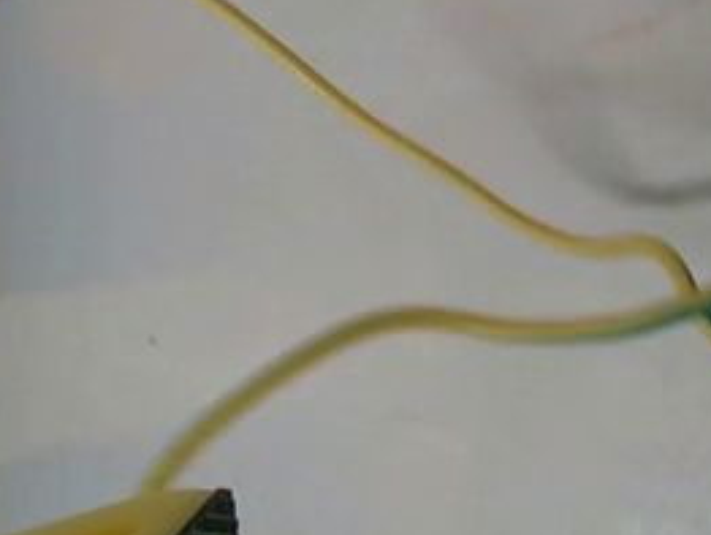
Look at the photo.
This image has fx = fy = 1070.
Input: How far away does pixel (x=66, y=267) sit from the point where this was shot? [centimeters]
Output: Around 35.6 centimetres
Input: How far away does pixel (x=6, y=528) sit from the point where this was shot? [centimeters]
Output: Around 43.1 centimetres
Input: How far away does pixel (x=592, y=381) sit from the point where this was shot? [centimeters]
Output: Around 17.3 centimetres
Input: How far away does pixel (x=435, y=267) sit from the point where this was shot? [centimeters]
Output: Around 20.3 centimetres
Input: How far away does pixel (x=218, y=128) sit from the point where this was shot? [centimeters]
Output: Around 26.7 centimetres
Input: How far away does pixel (x=77, y=4) sit from the point where this was shot? [centimeters]
Output: Around 33.0 centimetres
Input: Let me know the depth of pixel (x=606, y=85). [centimeters]
Output: Around 16.3 centimetres
Input: Please estimate how far pixel (x=218, y=128) lies from pixel (x=66, y=267). [centimeters]
Output: Around 11.2 centimetres
